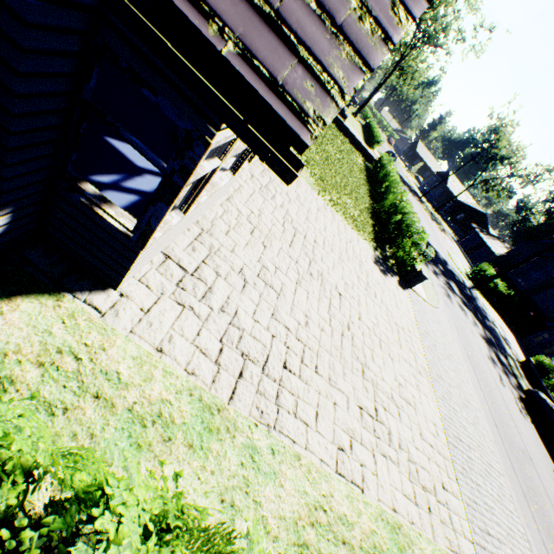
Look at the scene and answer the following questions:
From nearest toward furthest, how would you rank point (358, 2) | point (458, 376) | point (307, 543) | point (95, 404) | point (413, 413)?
point (358, 2)
point (95, 404)
point (307, 543)
point (413, 413)
point (458, 376)

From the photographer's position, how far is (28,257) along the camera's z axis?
131 inches

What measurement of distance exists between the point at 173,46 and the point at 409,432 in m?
8.12

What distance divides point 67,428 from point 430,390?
943 centimetres

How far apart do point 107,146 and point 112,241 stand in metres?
3.05

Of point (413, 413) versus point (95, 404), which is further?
point (413, 413)

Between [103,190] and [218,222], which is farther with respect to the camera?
[218,222]

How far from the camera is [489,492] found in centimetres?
755

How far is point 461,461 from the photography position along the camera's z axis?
24.8 feet

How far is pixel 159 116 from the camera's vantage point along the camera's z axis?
23.0 feet

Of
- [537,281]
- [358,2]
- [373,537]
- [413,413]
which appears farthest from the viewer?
[537,281]

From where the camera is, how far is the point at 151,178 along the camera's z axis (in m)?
5.52

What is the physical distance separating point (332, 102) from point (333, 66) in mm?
251

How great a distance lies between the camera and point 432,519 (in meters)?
5.53

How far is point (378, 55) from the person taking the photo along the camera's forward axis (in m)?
1.97

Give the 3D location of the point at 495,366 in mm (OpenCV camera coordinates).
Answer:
(13130, 5382, 16641)

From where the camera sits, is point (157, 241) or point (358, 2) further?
point (157, 241)

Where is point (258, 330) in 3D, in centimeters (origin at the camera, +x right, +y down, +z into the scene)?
(-35, 100, 521)

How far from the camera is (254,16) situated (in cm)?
164

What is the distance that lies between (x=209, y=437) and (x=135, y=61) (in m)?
4.03

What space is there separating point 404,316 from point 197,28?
36.9ft

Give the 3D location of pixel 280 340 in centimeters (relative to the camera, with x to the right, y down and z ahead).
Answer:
(6, 125, 545)

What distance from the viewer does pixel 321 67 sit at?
179 cm
